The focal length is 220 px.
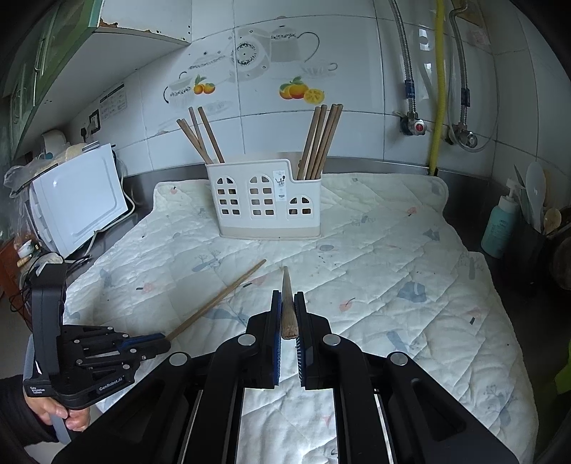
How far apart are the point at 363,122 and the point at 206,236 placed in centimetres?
41.4

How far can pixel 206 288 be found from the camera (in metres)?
0.293

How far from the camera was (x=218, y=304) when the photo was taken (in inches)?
10.49

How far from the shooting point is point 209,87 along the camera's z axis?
0.424m

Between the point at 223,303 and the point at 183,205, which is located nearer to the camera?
the point at 223,303

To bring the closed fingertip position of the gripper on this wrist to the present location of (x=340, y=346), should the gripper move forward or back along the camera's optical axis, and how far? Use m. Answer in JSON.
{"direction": "back", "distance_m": 0.056}

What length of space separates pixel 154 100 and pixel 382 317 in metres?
0.741

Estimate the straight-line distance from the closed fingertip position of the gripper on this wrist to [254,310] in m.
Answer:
0.141

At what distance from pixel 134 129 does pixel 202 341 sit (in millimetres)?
687

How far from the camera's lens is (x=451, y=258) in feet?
0.966

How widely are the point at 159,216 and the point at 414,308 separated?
2.009 ft

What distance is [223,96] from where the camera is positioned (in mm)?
435

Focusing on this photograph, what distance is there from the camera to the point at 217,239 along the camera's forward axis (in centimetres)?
40.4

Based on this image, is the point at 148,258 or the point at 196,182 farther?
the point at 196,182

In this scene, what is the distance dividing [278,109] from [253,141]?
0.333ft

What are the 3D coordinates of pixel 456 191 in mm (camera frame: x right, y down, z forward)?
(415, -124, 401)

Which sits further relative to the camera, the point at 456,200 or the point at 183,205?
the point at 183,205

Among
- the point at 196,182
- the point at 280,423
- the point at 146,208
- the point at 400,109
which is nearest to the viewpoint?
the point at 280,423

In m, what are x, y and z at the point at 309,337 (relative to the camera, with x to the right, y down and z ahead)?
(0.010, 0.038, 0.082)

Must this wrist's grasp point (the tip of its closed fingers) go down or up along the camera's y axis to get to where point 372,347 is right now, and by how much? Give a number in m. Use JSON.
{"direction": "down", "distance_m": 0.072}

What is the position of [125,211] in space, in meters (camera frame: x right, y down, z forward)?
(-0.537, -0.105, 0.596)

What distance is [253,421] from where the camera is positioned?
14.2 centimetres

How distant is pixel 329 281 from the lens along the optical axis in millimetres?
294

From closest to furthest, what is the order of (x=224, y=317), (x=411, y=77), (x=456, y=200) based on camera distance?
(x=224, y=317)
(x=411, y=77)
(x=456, y=200)

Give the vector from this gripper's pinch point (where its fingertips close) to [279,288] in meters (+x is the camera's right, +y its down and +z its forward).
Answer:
(-0.008, 0.023, 0.156)

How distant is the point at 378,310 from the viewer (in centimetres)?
23.9

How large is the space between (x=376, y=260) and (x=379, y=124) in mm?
308
